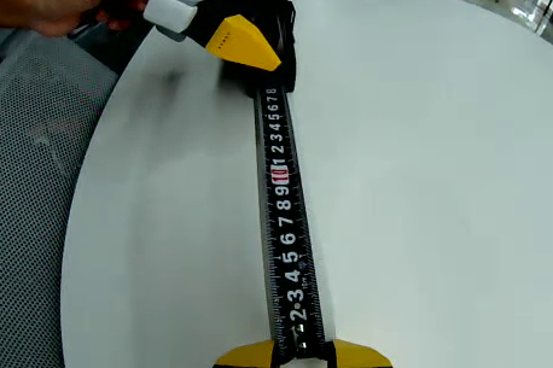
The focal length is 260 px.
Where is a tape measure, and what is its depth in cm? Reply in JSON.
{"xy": [290, 268], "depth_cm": 11.8}
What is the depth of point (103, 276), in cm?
13.8
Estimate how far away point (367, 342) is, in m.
0.123
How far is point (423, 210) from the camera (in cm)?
14.8
